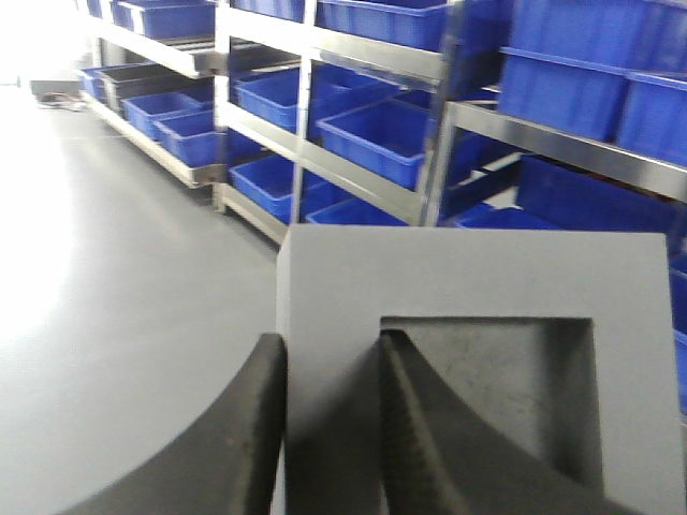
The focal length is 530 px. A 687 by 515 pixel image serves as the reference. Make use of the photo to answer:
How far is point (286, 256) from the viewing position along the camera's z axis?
13.1 centimetres

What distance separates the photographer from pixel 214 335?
70.43 inches

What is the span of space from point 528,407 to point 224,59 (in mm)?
2510

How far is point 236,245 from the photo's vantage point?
7.881ft

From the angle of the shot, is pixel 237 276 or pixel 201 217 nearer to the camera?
pixel 237 276

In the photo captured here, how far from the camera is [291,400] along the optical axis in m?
0.12

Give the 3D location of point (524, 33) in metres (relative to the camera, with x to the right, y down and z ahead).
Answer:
(0.493, -0.511, 1.352)

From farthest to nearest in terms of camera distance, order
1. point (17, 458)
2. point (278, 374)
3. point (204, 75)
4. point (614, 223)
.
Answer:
point (204, 75) > point (614, 223) > point (17, 458) > point (278, 374)

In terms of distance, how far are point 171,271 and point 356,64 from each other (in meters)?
1.09

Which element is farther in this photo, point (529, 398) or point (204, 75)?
point (204, 75)

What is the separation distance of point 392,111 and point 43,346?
1.46 metres

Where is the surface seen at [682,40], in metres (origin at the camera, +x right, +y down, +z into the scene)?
(0.799, -0.442, 1.204)

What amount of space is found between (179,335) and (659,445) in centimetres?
177.1

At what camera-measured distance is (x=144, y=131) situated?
10.055 ft

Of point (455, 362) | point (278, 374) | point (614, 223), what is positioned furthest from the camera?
point (614, 223)

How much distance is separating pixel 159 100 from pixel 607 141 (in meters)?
2.73

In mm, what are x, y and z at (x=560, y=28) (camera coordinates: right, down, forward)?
(551, -493, 1272)

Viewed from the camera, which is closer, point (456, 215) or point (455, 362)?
point (455, 362)

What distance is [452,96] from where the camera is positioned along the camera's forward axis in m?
1.47

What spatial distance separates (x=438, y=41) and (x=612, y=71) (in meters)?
0.50

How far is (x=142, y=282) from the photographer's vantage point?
80.44 inches

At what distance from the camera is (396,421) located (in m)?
0.10

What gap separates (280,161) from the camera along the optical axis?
2.61 metres
